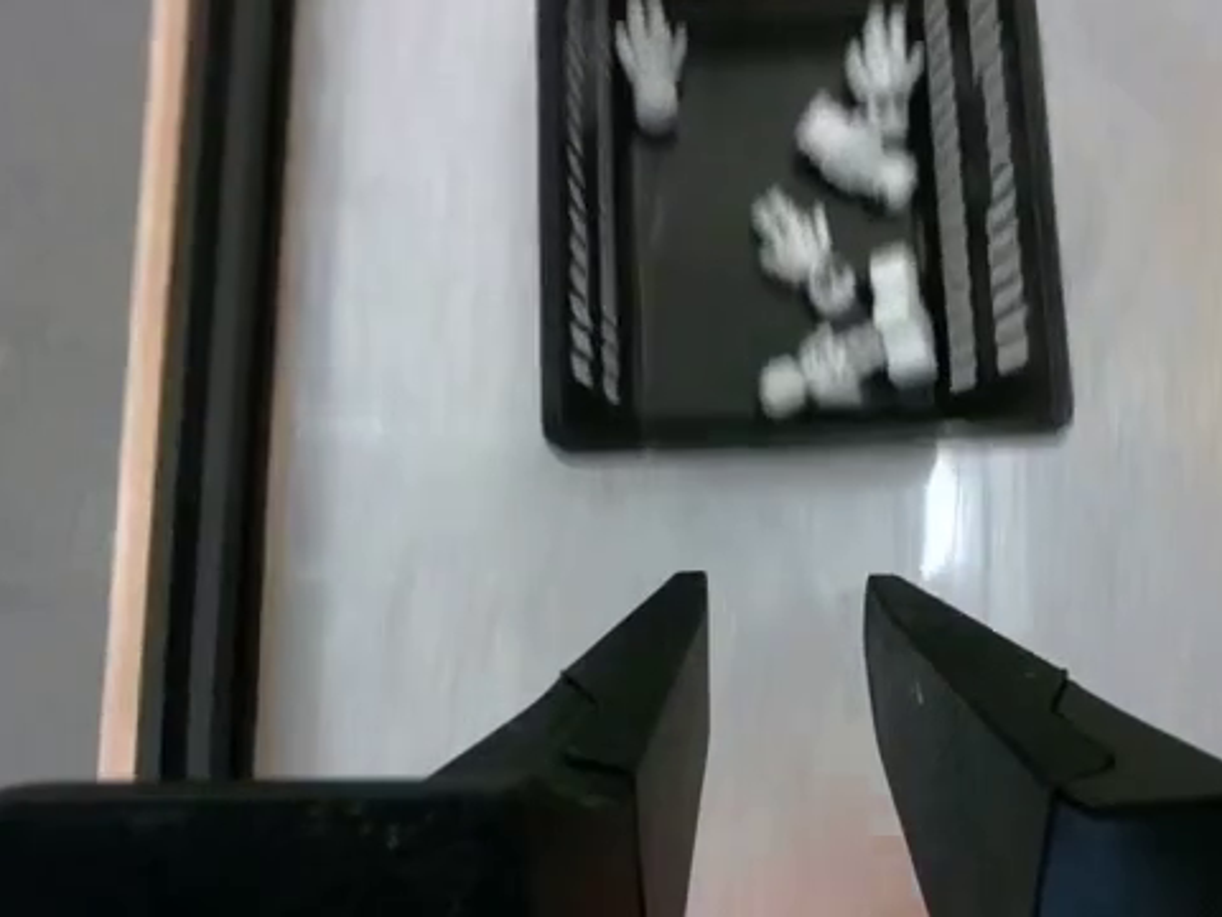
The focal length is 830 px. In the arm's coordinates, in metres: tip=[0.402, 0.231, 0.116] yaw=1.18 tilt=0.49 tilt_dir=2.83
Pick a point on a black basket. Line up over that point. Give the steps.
Black basket: at (670, 319)
Where the gripper would land: (773, 599)
Offset right in the image ≈ -0.028 m
Offset up in the image ≈ 0.076 m
Image right, in the arm's axes = (cos(yaw), sin(yaw)) = (cos(1.18), sin(1.18)) = (0.381, 0.925)
Image up, in the arm's axes = (-sin(yaw), cos(yaw)) = (-0.925, 0.381)
Move = offset right * image right + offset up * image up = -0.028 * (0.381, 0.925) + 0.076 * (-0.925, 0.381) = (-0.081, 0.003) m
Target = tip + move = (0.402, 0.231) + (-0.081, 0.003) = (0.321, 0.234) m
Length of the move = sqrt((-0.081)^2 + 0.003^2) = 0.081 m
Lined up before the move (within 0.02 m)? 0.081 >= 0.02, so no
